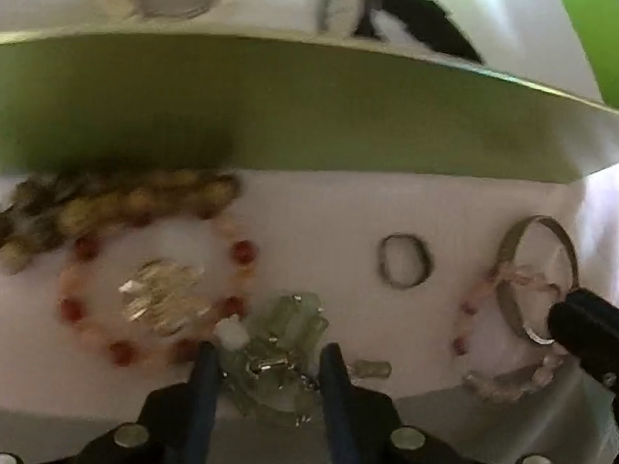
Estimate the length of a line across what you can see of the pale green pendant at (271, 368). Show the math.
Actual size ≈ 3.8 cm
Opposite edges: (265, 420), (280, 297)
Size in the image = √((280 − 265)² + (420 − 297)²) = 124 px
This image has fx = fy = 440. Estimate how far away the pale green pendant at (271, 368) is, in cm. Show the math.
Depth = focal length × actual size ÷ size in the image = 440 × 3.8 ÷ 124 = 13.5 cm
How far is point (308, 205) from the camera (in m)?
0.145
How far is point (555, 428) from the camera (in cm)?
16.0
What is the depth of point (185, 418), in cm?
8.3
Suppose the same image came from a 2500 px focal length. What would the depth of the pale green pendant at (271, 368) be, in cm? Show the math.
Depth = focal length × actual size ÷ size in the image = 2500 × 3.8 ÷ 124 = 76.6 cm
